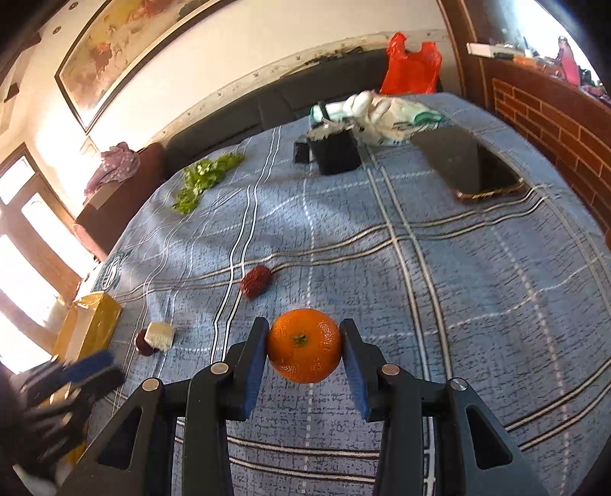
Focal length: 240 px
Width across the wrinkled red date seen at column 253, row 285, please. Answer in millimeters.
About 22 millimeters
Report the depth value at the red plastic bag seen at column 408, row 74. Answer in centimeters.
About 66.3 centimeters
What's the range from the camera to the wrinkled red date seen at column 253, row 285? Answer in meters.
About 0.192 meters
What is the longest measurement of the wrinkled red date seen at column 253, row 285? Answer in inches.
About 1.2 inches
